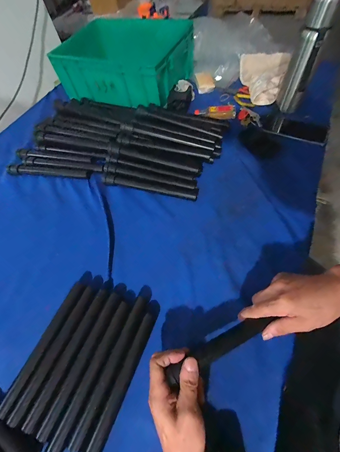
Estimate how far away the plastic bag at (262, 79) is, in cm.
67.9
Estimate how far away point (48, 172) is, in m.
0.582
